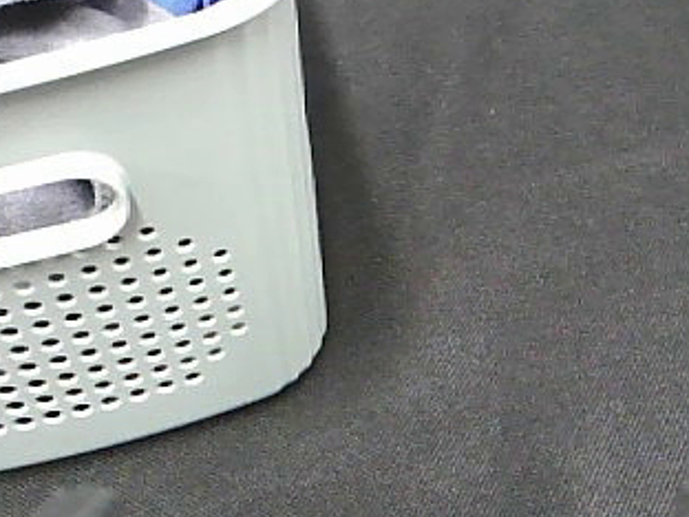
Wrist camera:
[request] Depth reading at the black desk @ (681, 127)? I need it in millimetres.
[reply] 524 mm.
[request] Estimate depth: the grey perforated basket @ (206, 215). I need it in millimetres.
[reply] 346 mm.
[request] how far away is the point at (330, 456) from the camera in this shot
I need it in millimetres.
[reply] 417 mm.
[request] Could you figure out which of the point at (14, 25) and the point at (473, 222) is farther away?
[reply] The point at (473, 222).
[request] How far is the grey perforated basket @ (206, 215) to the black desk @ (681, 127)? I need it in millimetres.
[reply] 277 mm.
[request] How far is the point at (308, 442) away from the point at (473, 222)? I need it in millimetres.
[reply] 135 mm.
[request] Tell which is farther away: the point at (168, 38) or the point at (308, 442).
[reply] The point at (308, 442).
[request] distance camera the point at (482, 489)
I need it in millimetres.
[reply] 402 mm.
